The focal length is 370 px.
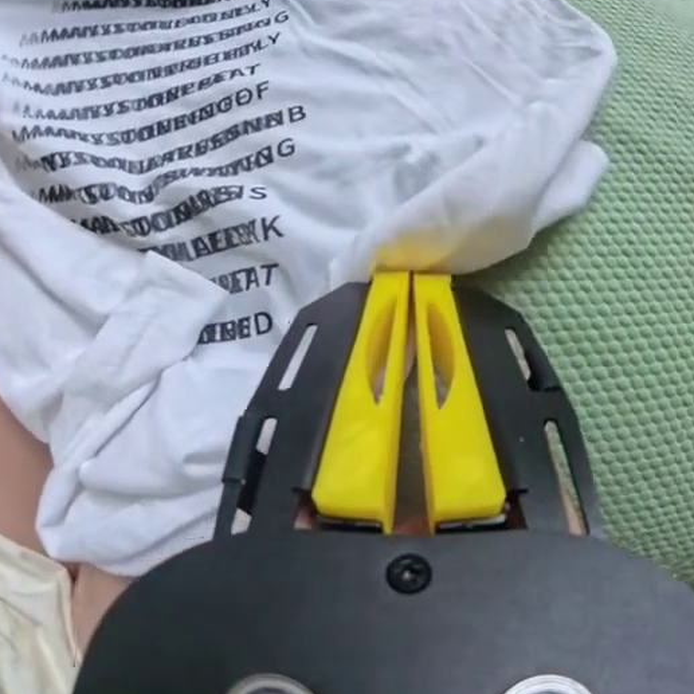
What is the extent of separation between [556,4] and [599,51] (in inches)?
2.01

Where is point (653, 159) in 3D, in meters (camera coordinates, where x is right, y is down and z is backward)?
(0.157, -0.094, -0.132)

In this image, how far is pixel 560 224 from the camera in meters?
0.148

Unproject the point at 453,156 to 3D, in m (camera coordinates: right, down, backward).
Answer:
(0.050, -0.092, -0.160)

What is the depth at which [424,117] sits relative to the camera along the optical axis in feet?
0.554

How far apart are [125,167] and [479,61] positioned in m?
0.222

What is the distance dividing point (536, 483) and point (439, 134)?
0.172 meters

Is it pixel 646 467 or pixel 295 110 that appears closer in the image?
pixel 646 467

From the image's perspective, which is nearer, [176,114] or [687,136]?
[687,136]

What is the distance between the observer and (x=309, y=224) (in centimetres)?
17.8

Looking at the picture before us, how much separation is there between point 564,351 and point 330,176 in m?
0.142

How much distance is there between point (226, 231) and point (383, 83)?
120 millimetres

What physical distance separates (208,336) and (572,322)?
177mm

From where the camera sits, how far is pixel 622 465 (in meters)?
0.137

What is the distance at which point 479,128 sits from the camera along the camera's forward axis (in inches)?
6.29

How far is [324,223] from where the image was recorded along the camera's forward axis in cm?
17.8

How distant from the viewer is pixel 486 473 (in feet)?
0.212

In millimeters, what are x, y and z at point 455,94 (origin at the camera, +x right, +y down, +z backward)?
(55, -136, -165)

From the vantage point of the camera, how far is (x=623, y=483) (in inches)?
5.38

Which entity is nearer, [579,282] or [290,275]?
[579,282]

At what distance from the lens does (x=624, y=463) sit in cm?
13.6
